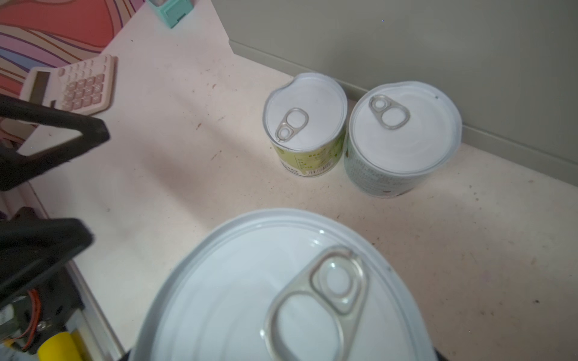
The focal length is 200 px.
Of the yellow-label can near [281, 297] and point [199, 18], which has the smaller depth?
The yellow-label can near [281, 297] is nearer.
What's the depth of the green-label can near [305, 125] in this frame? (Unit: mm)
The green-label can near [305, 125] sits about 173 millimeters away.
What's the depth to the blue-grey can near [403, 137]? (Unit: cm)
The depth is 15.0 centimeters.
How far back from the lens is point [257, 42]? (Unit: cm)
That's 26.0 centimeters.
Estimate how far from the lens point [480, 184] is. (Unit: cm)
18.0 centimeters from the camera.
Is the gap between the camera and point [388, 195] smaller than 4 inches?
No
